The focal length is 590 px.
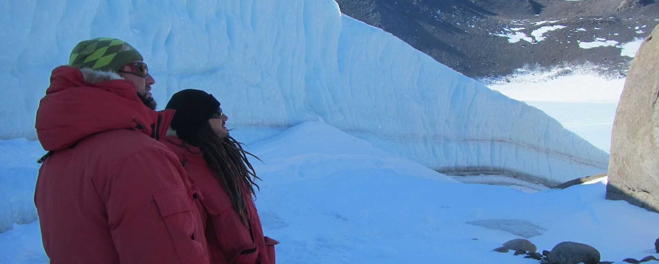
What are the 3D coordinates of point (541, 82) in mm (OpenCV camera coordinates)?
(9438, -2190, 26406)

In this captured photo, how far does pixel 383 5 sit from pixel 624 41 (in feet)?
38.0

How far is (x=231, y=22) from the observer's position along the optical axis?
7.59 metres

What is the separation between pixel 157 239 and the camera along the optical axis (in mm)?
1134

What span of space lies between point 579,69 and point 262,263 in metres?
28.2

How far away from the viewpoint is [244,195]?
1738mm

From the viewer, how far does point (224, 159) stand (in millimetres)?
1700

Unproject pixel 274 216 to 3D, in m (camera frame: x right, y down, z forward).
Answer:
(-0.41, 0.63, 4.40)

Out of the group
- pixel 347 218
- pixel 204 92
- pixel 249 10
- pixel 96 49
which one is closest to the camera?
pixel 96 49

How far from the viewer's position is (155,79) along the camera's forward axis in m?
6.32

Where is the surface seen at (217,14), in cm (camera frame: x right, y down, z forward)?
(-141, -148, 750)

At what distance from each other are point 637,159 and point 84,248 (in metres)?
5.08

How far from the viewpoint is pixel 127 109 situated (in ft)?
4.09

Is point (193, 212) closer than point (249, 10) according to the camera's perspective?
Yes

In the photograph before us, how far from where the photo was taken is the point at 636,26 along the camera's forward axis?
29.5 meters

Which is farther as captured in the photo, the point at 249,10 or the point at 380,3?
the point at 380,3

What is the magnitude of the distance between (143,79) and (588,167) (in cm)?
1100

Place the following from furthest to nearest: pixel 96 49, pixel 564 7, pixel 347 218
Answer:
pixel 564 7 > pixel 347 218 > pixel 96 49

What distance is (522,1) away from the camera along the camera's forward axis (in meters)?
35.5

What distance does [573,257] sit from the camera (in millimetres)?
3324

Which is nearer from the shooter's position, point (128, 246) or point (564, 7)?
point (128, 246)

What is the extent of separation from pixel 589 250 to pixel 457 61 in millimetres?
24535

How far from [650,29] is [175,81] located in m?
28.2
